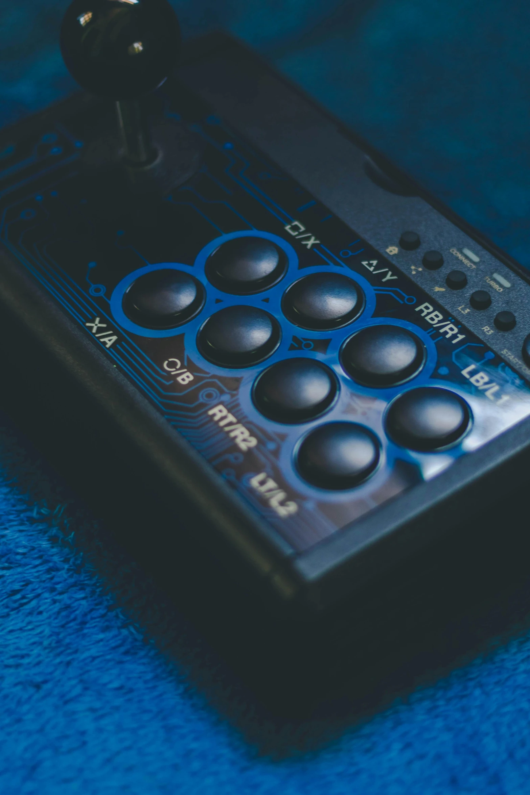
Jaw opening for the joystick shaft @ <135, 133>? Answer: ~0.9 cm
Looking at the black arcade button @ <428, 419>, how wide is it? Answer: ~2.3 cm
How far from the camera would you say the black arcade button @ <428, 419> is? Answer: ~40.8 cm
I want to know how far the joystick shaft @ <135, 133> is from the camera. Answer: ~47.4 cm
